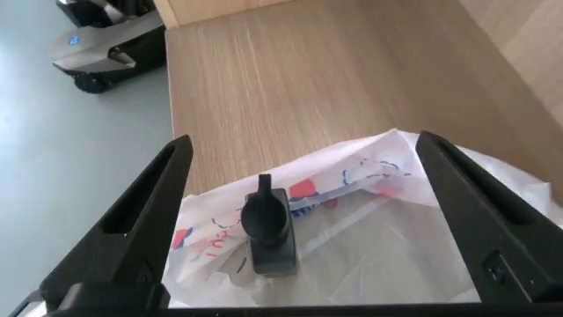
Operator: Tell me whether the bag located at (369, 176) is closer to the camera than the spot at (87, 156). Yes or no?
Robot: yes
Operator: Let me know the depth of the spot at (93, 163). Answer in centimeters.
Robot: 121.5 centimeters from the camera.
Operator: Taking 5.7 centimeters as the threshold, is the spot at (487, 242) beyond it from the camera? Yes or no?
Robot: yes
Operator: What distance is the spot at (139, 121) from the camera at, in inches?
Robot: It's roughly 49.4 inches from the lens.
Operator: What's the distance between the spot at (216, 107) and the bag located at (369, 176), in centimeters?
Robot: Looks like 21.6 centimeters.
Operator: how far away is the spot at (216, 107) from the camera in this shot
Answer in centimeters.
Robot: The camera is 38.4 centimeters from the spot at (216, 107).
